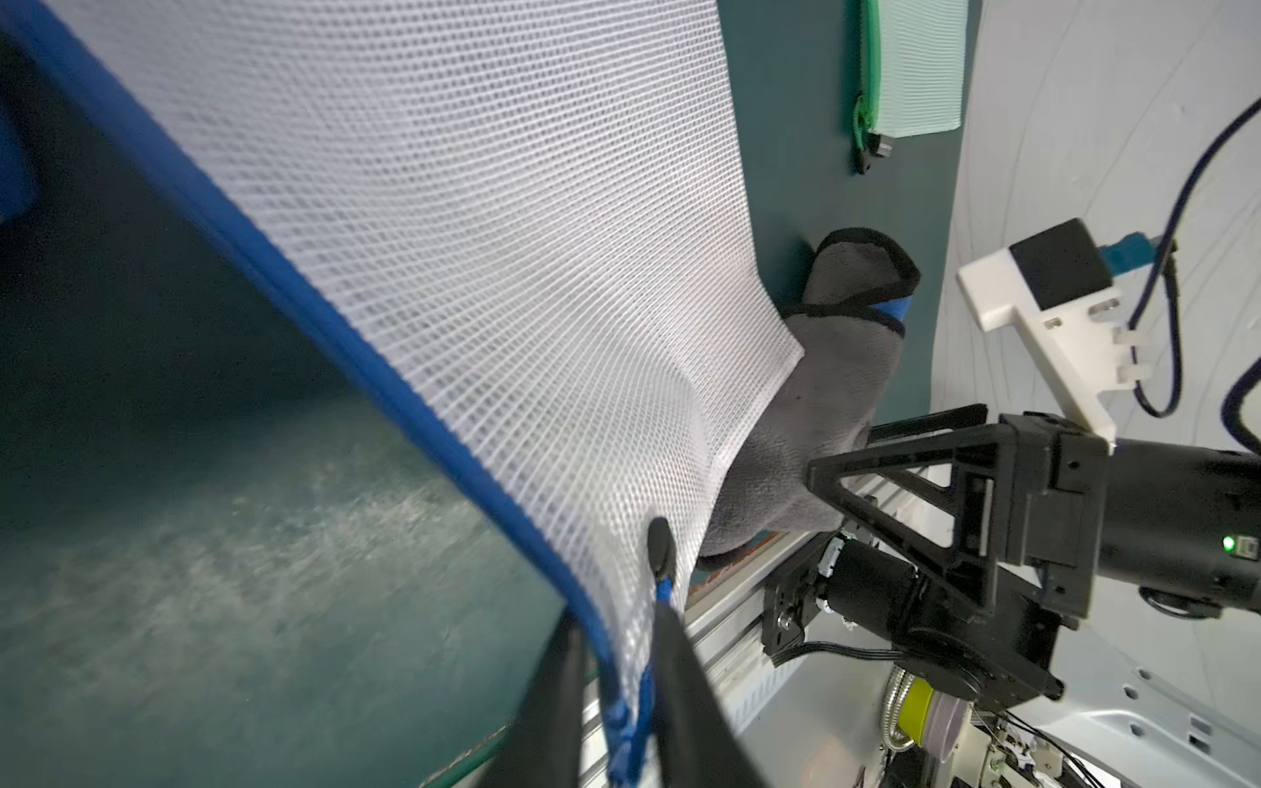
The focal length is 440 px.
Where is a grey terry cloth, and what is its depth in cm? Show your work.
Location: (816, 419)
Endpoints: (772, 529), (878, 233)
Size in pixels = sqrt((878 - 772)^2 + (529 - 233)^2) = 314 px
Actual size: about 18.2 cm
Depth = focal length * actual size / size in pixels = 440 * 18.2 / 314 = 25.5 cm
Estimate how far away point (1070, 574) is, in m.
0.167
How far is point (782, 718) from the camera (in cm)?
39.8
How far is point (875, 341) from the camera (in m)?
0.244
